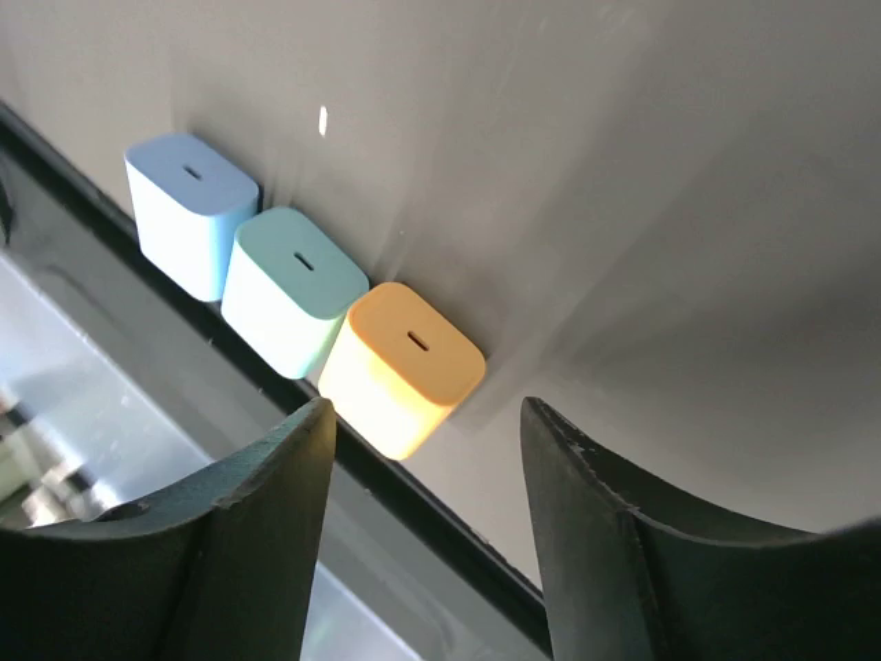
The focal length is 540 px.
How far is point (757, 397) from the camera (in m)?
0.124
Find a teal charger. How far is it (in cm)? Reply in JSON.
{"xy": [292, 284], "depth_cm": 16.5}
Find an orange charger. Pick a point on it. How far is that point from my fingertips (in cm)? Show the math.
Where the fingertips would meet: at (426, 408), depth ≈ 14.9 cm
Orange charger: at (406, 358), depth ≈ 15.5 cm
Forward = object depth - fingertip depth = 15.5 - 14.9 = 0.6 cm
Right of the fingertips ≈ -0.6 cm
Down from the fingertips ≈ -1.3 cm
Straight-line distance = sqrt(forward^2 + right^2 + down^2) = sqrt(0.6^2 + (-0.6)^2 + (-1.3)^2) = 1.6 cm
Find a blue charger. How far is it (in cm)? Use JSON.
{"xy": [194, 207], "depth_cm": 17.0}
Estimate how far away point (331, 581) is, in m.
0.358
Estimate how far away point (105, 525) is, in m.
0.066
